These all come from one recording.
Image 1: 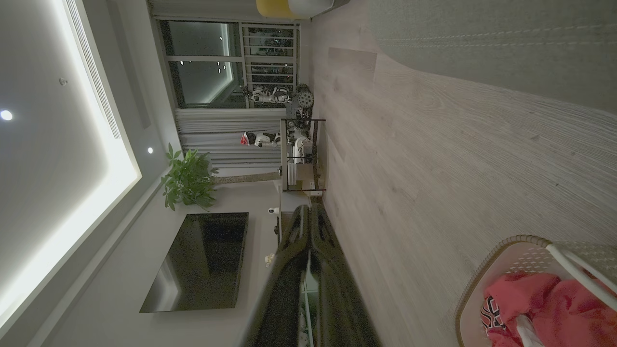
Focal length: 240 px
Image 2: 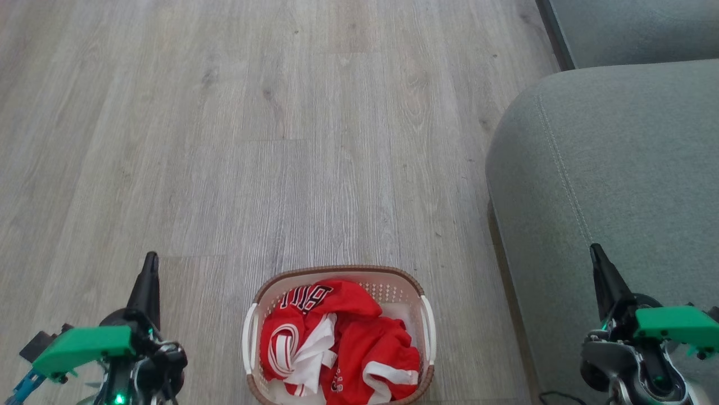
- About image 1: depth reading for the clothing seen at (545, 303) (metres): 0.34
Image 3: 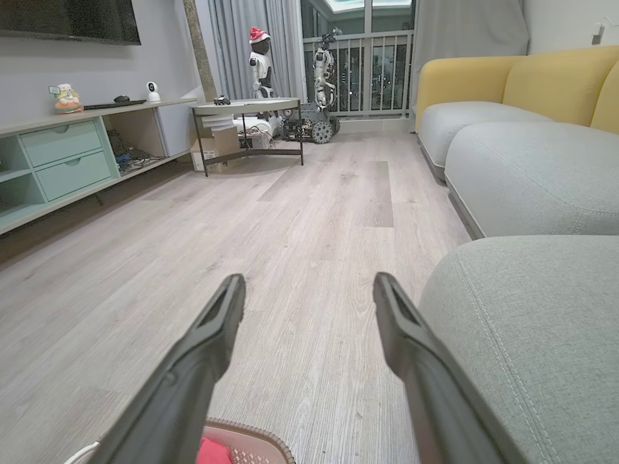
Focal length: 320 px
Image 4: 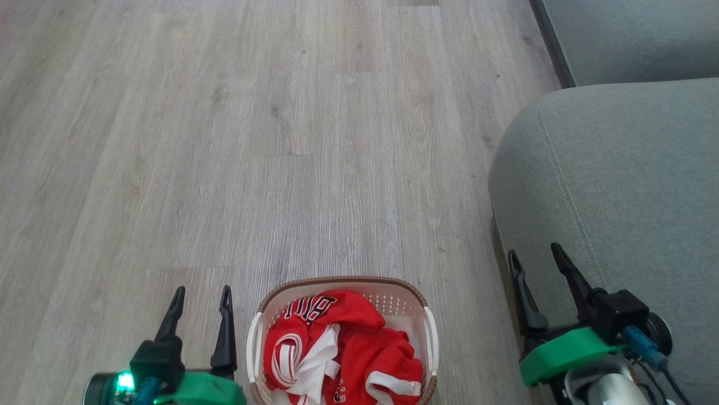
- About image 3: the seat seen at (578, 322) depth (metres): 0.33
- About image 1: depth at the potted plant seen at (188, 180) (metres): 3.61
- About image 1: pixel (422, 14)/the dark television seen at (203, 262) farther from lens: dark television seen at (203, 262)
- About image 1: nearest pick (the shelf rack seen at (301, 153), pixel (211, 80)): shelf rack seen at (301, 153)
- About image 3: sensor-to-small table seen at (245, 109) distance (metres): 2.20
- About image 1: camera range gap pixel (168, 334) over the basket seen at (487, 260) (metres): 1.55
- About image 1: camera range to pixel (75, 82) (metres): 2.66
